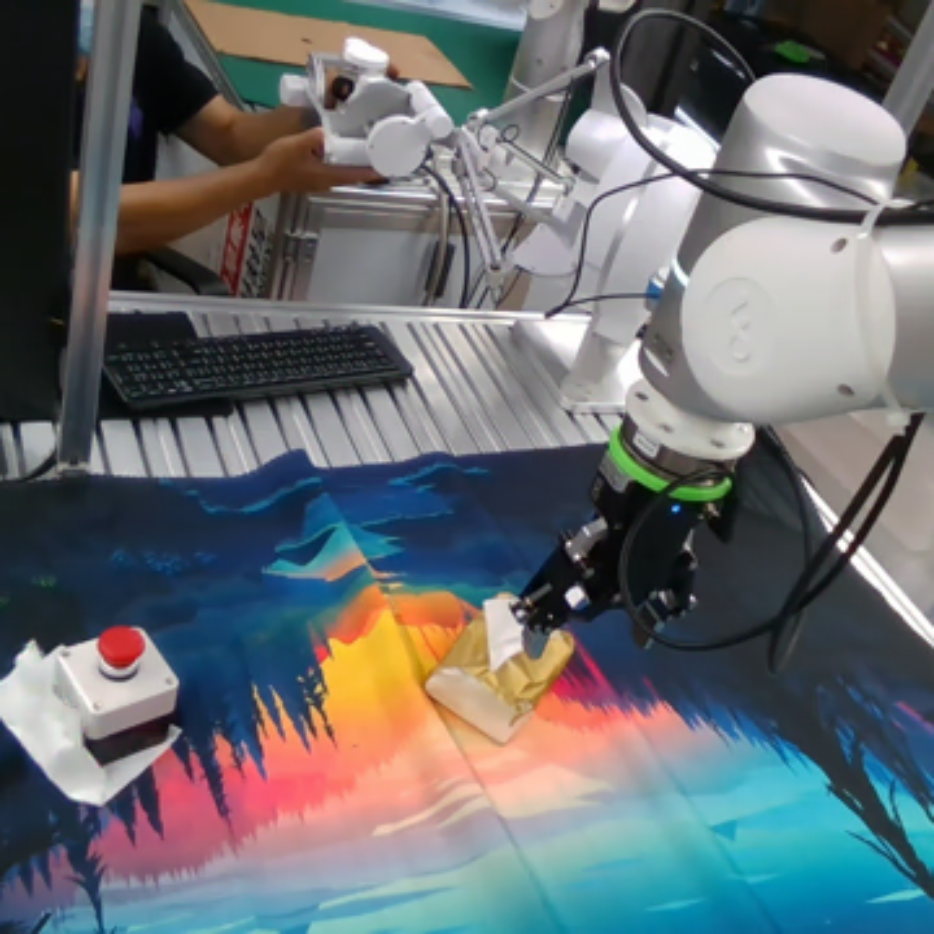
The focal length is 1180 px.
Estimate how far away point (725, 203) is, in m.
0.686
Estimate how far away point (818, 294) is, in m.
0.521
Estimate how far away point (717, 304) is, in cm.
56.3
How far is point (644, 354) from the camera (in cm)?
76.4
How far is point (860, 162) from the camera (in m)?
0.619
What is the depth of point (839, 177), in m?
0.613
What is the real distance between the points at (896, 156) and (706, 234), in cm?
11.6
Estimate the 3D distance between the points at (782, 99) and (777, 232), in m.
0.140
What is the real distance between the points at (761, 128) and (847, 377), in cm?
20.2
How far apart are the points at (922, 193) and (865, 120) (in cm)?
5.1
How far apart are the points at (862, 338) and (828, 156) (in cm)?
15.8
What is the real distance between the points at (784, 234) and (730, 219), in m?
0.151
